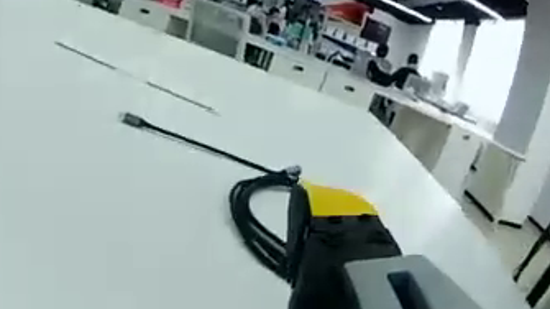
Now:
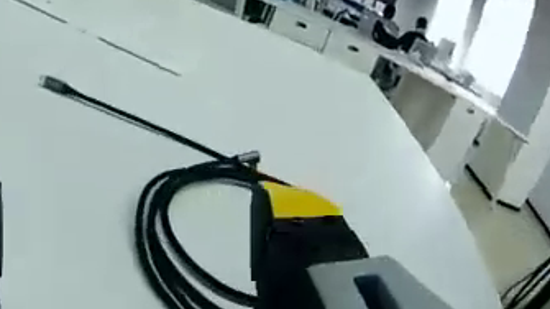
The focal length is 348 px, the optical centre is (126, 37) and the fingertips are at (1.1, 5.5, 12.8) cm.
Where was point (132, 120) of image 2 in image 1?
[198, 147]
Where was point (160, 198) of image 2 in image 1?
[240, 203]
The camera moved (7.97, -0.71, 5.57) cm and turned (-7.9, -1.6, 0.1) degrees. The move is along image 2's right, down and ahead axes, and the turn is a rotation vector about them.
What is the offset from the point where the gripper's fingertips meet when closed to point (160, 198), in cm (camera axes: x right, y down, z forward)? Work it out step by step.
Same point in image 1: (240, 203)
Lens distortion: too large to triangulate
Estimated depth ≈ 20.6 cm
Right of the camera ≈ 2.2 cm
Down from the camera ≈ 10.3 cm
From the fingertips = (right, down, depth) − fingertips = (2.2, 10.3, 20.6) − (1.1, 5.5, 12.8) = (1.1, 4.8, 7.8) cm
If I closed now, would that point be between the fingertips? no
